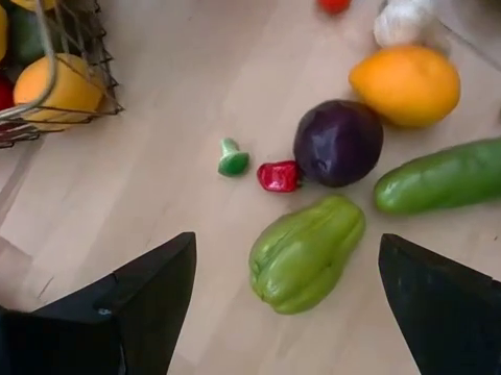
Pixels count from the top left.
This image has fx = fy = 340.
Distance from the fingertips to the orange fruit at (406,85): 18.6 cm.
Comparing distances from the fingertips to the green squash at (306,253) and to the green cucumber at (479,173), the shorter one belongs to the green squash.
The along-axis distance from the fingertips to the dark purple round eggplant at (337,141) works out to 14.1 cm.
The end effector points straight at the dark purple round eggplant at (337,141) after shifting 5.4 cm to the right and 0.7 cm up.
